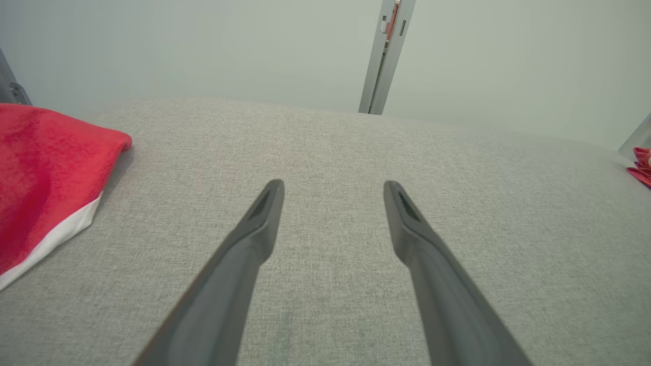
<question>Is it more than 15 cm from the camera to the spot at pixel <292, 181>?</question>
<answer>Yes.</answer>
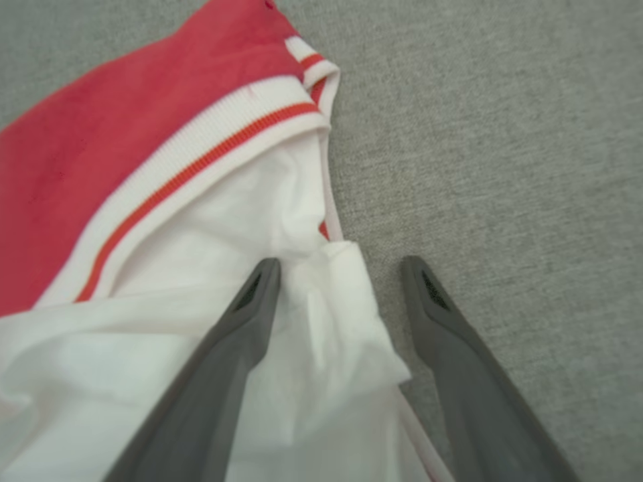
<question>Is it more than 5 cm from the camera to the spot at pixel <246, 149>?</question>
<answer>Yes.</answer>
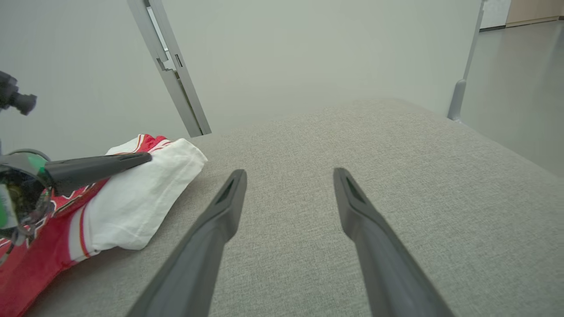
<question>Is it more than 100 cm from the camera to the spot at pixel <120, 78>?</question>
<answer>No.</answer>
